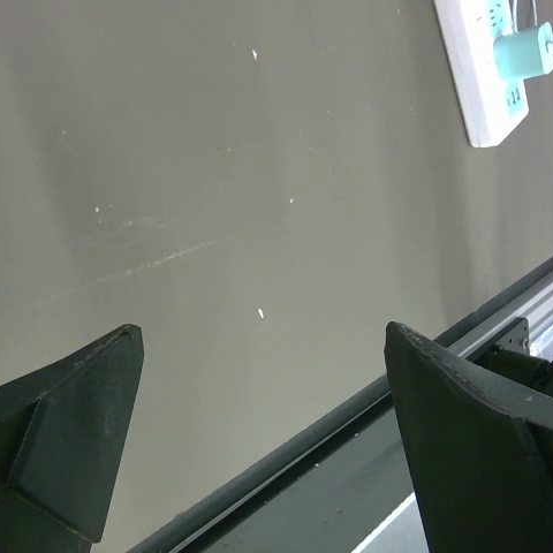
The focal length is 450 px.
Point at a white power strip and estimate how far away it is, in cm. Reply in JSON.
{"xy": [492, 103], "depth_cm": 44.6}
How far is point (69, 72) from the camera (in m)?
0.25
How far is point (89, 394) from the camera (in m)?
0.11
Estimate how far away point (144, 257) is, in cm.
28.7
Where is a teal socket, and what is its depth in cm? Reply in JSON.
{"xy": [523, 57], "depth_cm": 41.8}
